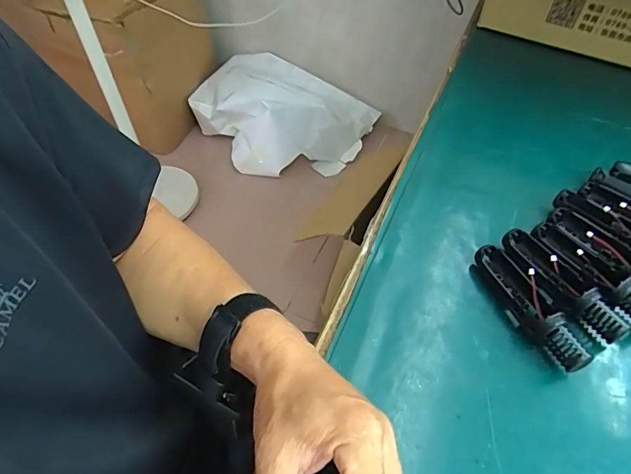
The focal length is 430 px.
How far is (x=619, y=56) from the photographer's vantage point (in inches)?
24.45

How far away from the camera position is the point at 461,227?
1.435 ft

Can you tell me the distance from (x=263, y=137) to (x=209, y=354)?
4.244 feet

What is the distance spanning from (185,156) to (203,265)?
143.9 centimetres

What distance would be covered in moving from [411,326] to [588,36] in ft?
1.78

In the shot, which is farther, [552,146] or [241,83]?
[241,83]

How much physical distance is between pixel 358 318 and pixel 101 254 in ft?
0.69

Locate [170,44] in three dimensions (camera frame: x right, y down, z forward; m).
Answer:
(-0.471, -0.623, 1.403)

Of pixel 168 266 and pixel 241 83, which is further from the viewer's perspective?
pixel 241 83

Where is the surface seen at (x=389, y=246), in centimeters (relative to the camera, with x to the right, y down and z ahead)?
(7.1, 0.9, 41.8)

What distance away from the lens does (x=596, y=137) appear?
0.53 meters

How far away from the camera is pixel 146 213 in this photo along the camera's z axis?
36.2cm

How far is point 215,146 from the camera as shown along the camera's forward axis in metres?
1.69

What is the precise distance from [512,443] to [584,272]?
16.6 centimetres

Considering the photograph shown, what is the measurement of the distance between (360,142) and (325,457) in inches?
58.27

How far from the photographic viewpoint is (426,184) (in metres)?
0.48

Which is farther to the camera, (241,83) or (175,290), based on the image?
(241,83)

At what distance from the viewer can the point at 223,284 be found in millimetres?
336

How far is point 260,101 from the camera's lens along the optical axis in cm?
149.8

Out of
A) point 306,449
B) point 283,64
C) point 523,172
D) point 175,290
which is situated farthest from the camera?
point 283,64

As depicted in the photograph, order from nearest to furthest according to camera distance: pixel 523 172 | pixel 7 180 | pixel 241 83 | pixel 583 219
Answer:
pixel 7 180
pixel 583 219
pixel 523 172
pixel 241 83

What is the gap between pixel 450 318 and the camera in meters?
0.38

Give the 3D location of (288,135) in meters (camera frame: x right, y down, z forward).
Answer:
(-0.096, -0.359, 1.538)
